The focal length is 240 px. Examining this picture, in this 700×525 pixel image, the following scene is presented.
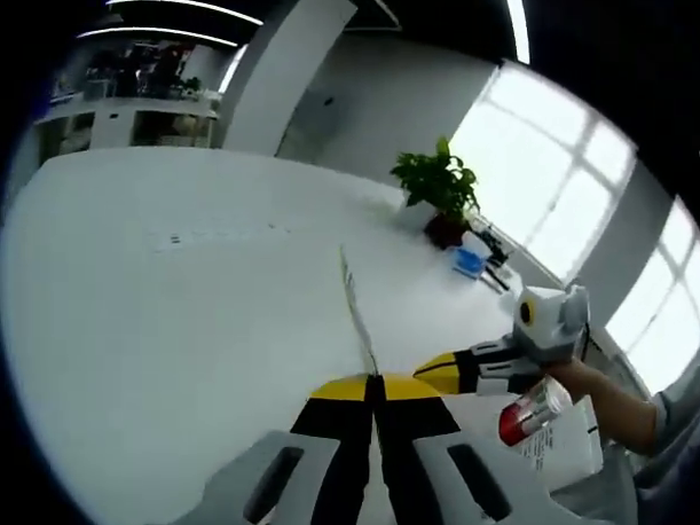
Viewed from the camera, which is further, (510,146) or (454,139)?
(454,139)

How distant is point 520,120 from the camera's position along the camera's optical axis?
1.623 metres

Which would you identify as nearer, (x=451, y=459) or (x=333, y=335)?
(x=451, y=459)

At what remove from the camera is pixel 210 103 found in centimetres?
312.4

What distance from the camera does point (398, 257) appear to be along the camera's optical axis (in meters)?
0.618

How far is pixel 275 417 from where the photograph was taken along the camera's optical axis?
182mm

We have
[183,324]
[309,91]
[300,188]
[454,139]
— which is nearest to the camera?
[183,324]

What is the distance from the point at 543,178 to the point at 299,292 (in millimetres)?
2412

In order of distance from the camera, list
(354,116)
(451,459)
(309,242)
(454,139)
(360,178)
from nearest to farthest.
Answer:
(451,459), (309,242), (360,178), (454,139), (354,116)

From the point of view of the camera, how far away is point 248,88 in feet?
5.751

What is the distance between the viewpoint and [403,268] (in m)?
0.576

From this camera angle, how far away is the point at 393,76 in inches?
85.58

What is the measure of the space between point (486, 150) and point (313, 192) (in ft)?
6.564

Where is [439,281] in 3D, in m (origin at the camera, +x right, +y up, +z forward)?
(0.239, -0.050, 0.618)

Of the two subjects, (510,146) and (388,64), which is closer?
(510,146)

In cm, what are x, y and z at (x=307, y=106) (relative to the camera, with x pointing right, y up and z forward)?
(-61.3, 212.6, 277.8)

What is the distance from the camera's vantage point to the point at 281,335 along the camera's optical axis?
26.7cm

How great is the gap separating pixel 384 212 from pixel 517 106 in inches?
83.72

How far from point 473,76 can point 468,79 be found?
86 millimetres

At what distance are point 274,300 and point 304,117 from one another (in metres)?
3.281

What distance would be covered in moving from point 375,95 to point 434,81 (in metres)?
0.711

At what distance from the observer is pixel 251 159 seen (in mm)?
785

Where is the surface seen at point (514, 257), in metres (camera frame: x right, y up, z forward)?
(1.498, 0.059, 1.846)
